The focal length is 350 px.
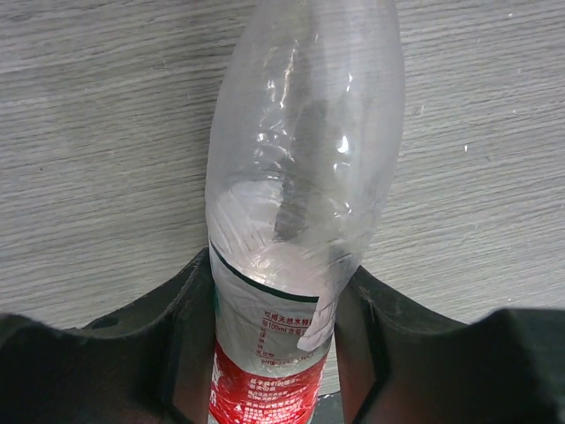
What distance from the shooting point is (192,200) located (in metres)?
0.15

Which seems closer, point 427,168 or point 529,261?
point 427,168

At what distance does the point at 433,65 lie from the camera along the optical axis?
137 millimetres

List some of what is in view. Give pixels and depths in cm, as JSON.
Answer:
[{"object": "red-label bottle", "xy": [300, 177], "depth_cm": 10.5}]

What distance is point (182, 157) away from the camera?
0.14m

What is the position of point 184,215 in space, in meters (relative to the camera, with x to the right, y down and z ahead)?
(-0.043, 0.001, 0.153)

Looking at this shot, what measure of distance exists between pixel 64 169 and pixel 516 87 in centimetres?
19.0

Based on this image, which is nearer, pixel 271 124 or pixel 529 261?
pixel 271 124

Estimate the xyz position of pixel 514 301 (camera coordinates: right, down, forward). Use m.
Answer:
(0.152, 0.058, 0.226)

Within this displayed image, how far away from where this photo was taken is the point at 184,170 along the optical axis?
0.468 ft

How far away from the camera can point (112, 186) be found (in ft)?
0.46

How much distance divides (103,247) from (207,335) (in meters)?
0.08

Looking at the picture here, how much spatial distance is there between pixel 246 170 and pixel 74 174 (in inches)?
3.05

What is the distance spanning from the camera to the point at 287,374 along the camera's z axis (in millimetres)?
115

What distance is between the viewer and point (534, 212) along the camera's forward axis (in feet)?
0.61

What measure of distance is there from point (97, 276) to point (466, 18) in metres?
0.19

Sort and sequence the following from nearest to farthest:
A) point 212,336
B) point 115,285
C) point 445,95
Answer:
1. point 212,336
2. point 445,95
3. point 115,285

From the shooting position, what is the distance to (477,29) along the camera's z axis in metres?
0.13
